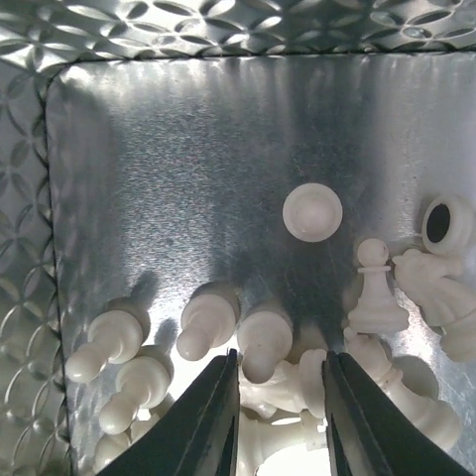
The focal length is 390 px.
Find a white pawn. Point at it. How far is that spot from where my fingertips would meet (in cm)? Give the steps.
Where the fingertips would meet: at (281, 374), depth ≈ 9.6 cm
White pawn: at (377, 314), depth ≈ 10.0 cm
Forward = object depth - fingertip depth = 10.0 - 9.6 = 0.4 cm
Right of the fingertips ≈ 2.5 cm
Down from the fingertips ≈ -1.4 cm
Straight-line distance = sqrt(forward^2 + right^2 + down^2) = sqrt(0.4^2 + 2.5^2 + (-1.4)^2) = 2.9 cm
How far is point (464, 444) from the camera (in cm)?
11.5
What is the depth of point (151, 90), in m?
0.109
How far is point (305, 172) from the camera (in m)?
0.109
